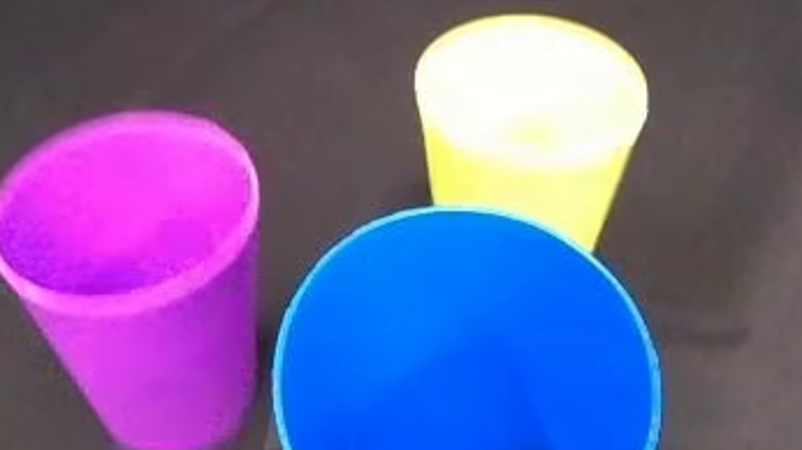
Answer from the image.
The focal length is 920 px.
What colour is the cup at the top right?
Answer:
yellow
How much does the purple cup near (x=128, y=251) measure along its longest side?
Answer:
3.6 inches.
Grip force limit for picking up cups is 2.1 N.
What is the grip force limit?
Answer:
2.1 N
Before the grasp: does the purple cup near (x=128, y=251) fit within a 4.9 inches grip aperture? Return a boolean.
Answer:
True
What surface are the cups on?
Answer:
a plain, dark surface
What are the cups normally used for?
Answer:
holding drinks
